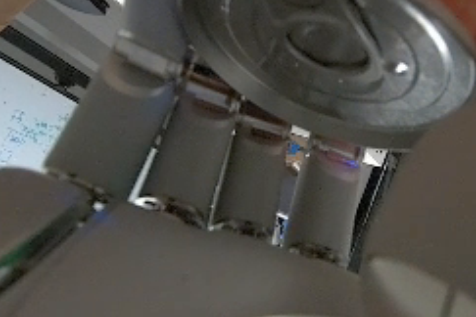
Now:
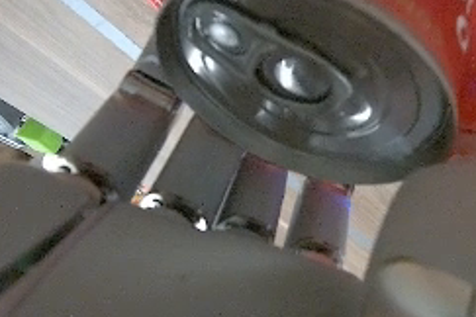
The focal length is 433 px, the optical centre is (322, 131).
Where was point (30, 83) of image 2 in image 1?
out of view
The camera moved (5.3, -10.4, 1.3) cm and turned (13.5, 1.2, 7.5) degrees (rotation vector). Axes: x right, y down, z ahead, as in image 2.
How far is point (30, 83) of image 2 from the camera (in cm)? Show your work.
Match in image 1: out of view, so can't triangulate
Estimated depth ≈ 40.1 cm
